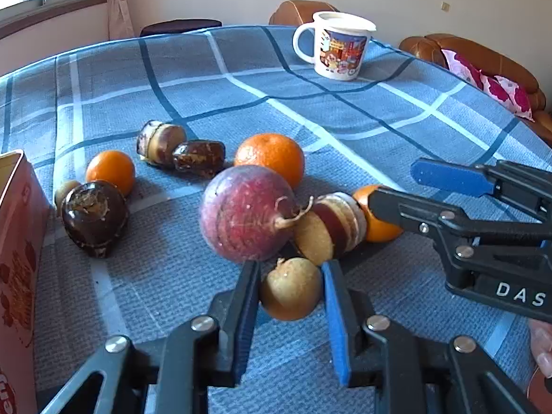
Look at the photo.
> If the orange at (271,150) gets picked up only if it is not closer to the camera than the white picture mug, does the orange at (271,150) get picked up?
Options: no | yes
no
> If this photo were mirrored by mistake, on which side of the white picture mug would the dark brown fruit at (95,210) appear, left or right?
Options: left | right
right
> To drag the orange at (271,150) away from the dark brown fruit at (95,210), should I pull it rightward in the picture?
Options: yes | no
yes
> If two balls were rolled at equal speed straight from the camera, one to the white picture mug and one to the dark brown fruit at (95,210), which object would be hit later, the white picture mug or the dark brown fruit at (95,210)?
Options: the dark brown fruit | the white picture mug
the white picture mug
